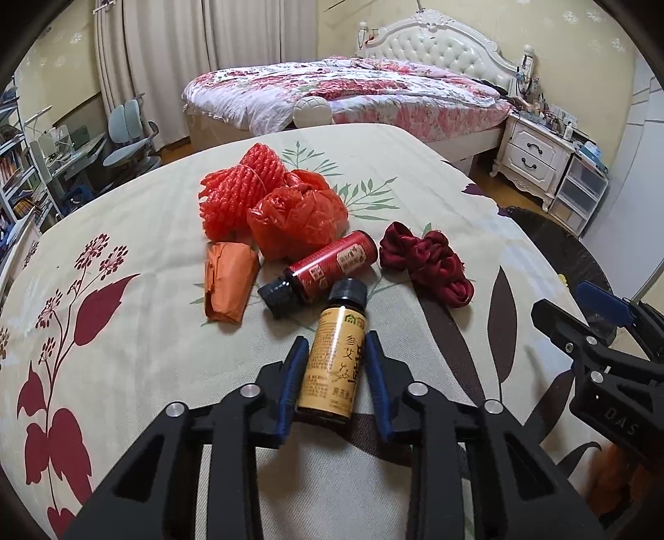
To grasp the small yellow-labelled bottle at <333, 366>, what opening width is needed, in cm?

roughly 2.1 cm

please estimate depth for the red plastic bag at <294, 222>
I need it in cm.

Estimated at 13.7 cm.

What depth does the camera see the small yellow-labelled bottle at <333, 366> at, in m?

That's 0.099 m.

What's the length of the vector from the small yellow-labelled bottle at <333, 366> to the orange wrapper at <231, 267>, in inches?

Straight line: 3.3 in.

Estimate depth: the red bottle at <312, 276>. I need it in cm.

13.0 cm.

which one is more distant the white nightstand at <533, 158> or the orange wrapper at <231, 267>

The white nightstand lies farther out.

